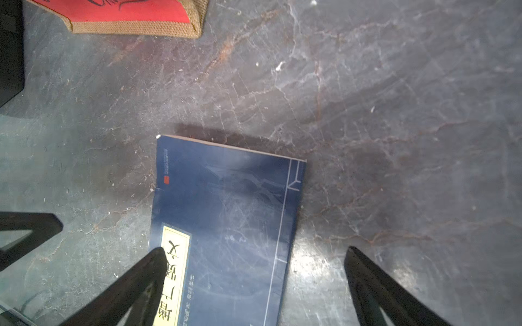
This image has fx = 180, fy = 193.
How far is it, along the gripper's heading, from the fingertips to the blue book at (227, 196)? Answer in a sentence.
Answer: Along the tool axis, the blue book sits beyond the tool tip by 2.2 inches.
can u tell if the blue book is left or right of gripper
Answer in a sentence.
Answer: The blue book lies to the gripper's left.
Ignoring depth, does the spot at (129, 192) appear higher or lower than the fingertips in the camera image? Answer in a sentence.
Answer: In the camera image, the spot at (129, 192) appears higher than the fingertips.
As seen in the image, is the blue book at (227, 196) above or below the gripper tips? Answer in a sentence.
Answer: In the image, the blue book at (227, 196) is above the gripper tips.
